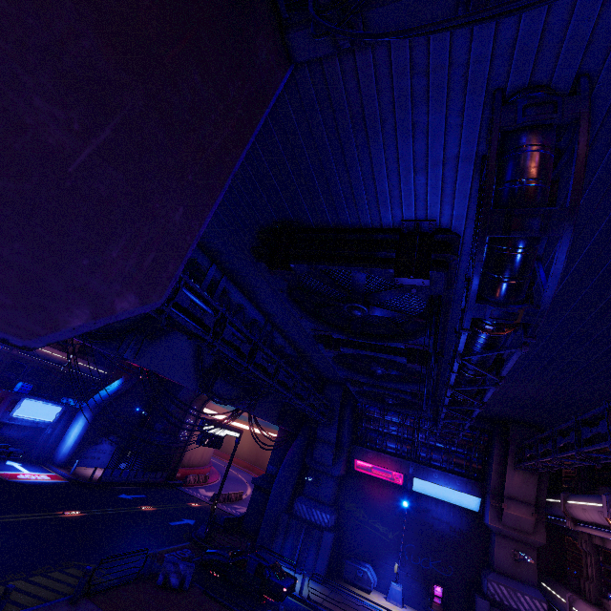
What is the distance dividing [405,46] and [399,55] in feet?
0.43

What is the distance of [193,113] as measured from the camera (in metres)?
3.04

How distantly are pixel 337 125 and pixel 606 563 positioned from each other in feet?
77.8

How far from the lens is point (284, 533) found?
72.2 feet

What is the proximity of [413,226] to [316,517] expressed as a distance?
2316 cm

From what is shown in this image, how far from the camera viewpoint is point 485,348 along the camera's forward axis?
6172 mm

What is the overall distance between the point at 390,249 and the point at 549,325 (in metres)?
6.18

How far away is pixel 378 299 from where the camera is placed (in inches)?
360

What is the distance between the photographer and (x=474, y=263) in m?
4.60

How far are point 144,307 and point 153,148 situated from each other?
1407 mm

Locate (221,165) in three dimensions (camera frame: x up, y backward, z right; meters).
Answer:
(1.59, -3.46, -0.96)

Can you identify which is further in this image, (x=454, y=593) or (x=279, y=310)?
(x=454, y=593)

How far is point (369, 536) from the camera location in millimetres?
23469

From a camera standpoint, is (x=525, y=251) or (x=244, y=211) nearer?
(x=525, y=251)

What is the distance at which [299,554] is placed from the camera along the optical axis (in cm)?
2111

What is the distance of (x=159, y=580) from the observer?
46.2ft

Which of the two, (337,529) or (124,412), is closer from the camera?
(337,529)

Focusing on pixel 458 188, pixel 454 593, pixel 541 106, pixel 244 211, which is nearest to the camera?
pixel 541 106

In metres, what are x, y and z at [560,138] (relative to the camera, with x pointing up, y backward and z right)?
(2.62, -4.80, 4.02)

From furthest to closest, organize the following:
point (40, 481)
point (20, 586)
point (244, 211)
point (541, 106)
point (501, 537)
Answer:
point (40, 481) → point (501, 537) → point (20, 586) → point (244, 211) → point (541, 106)

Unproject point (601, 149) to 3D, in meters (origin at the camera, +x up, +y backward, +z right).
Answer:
(2.44, -4.77, 4.63)

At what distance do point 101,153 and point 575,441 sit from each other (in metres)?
16.0

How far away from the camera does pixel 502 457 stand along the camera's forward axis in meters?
19.8
